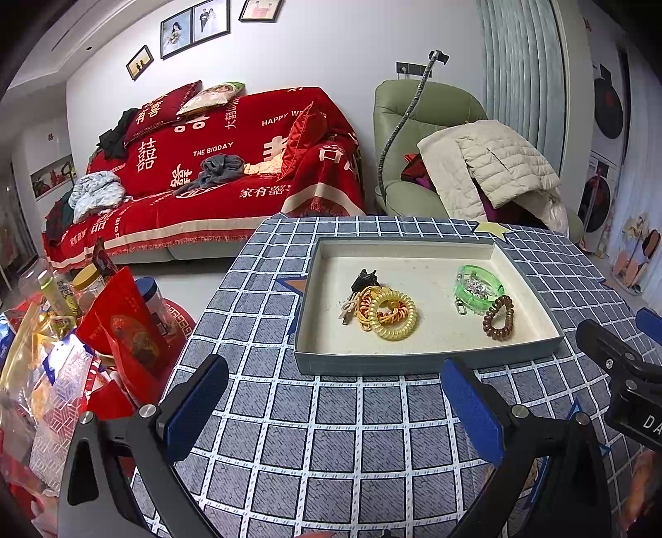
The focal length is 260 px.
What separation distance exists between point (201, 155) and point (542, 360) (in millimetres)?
1898

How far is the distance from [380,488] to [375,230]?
0.410 metres

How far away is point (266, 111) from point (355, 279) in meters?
1.521

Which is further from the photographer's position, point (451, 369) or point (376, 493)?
point (376, 493)

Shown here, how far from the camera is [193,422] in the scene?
0.070 m

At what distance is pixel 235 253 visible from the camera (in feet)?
3.943

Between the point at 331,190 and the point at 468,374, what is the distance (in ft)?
3.062

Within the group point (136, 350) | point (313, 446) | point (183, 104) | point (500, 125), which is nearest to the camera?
point (313, 446)

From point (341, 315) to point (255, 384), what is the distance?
0.119 m

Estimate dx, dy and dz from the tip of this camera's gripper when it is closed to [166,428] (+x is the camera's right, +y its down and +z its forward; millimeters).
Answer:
(-51, 9, -74)

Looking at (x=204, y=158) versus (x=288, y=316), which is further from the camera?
(x=204, y=158)

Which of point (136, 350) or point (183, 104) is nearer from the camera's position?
point (136, 350)

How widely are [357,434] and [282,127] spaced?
1.628 meters

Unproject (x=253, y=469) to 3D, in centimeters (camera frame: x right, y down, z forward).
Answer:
(-6.4, 14.8, 15.7)

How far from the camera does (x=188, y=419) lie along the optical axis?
0.222 feet

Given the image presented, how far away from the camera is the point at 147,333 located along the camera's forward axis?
0.422m

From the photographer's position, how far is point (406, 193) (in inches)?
31.89

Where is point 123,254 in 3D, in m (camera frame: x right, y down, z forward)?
(-1.295, -0.176, 1.172)

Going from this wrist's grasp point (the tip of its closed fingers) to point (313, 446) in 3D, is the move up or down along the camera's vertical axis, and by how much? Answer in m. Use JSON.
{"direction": "down", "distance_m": 0.096}

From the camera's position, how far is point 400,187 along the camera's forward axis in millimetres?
858

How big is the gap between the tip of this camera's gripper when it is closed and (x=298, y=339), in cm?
10.6

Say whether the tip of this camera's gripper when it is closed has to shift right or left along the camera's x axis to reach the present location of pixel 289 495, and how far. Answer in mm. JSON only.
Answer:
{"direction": "left", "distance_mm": 33}

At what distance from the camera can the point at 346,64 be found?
4.196 feet

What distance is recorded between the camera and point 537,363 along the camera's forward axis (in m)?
0.210

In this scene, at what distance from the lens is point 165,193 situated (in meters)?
1.286

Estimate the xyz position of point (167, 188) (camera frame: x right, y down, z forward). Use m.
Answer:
(-1.192, -0.677, 1.451)

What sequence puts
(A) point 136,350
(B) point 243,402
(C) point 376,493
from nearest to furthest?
(C) point 376,493, (B) point 243,402, (A) point 136,350
